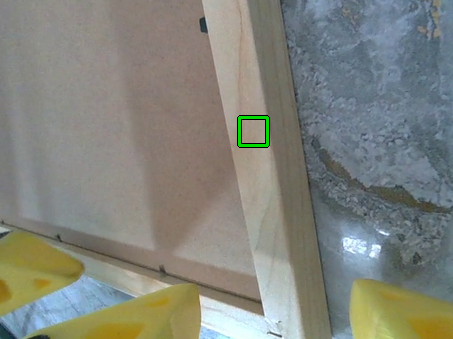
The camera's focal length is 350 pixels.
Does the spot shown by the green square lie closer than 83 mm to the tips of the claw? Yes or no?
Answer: Yes.
